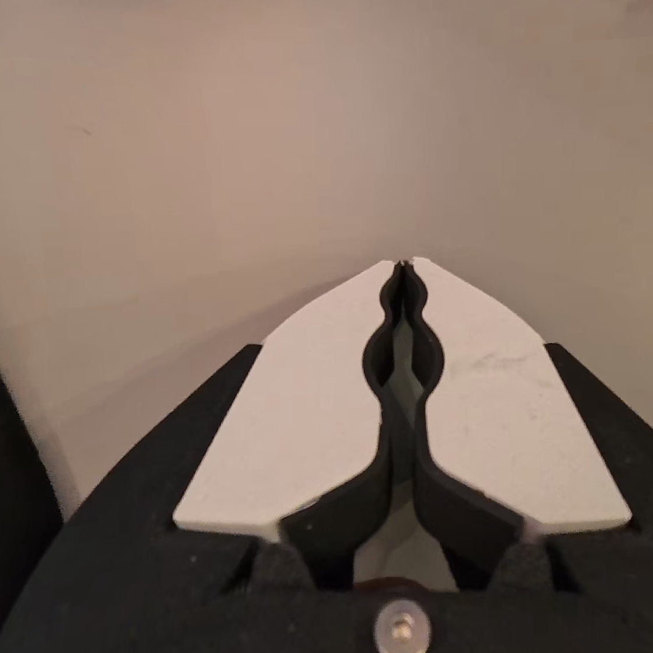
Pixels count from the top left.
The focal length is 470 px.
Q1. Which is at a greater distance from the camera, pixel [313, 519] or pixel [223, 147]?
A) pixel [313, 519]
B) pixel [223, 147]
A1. B) pixel [223, 147]

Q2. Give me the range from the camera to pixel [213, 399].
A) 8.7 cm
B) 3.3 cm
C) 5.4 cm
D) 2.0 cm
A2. A) 8.7 cm

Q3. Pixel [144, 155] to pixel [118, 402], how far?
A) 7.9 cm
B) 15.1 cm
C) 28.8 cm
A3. A) 7.9 cm

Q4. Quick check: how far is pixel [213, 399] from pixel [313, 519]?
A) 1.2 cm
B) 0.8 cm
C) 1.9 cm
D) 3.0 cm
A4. D) 3.0 cm

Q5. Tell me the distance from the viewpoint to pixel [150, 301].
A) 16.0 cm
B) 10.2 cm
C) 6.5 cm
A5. A) 16.0 cm

